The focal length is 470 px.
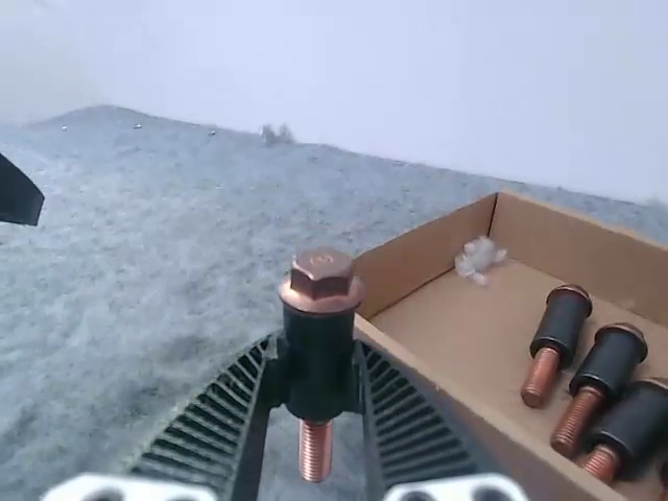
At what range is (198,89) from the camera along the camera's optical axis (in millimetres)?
568

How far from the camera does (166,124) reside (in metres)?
0.57

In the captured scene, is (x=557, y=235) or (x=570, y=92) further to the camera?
(x=570, y=92)

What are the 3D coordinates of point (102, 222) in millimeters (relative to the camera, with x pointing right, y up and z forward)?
(-170, 20, 332)

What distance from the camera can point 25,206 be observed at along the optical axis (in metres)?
0.14

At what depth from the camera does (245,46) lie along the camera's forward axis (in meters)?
0.51

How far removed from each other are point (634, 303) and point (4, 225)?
394 mm

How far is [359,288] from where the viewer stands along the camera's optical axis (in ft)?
0.36

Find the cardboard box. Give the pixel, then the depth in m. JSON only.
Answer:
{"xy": [418, 257], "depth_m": 0.250}

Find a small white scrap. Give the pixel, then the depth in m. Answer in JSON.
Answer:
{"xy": [479, 257], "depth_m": 0.270}

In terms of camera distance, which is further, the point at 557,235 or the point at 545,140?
the point at 545,140

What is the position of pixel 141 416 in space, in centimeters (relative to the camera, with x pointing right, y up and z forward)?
(-7.9, -6.4, 18.2)

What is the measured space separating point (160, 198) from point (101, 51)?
14.96 inches

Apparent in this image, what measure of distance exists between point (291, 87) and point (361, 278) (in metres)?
0.34

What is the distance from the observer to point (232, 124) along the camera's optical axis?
1.859ft

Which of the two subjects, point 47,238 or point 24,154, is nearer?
point 47,238

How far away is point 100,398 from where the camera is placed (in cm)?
19.1

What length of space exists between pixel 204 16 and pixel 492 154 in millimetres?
346

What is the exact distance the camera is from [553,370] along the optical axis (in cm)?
19.6
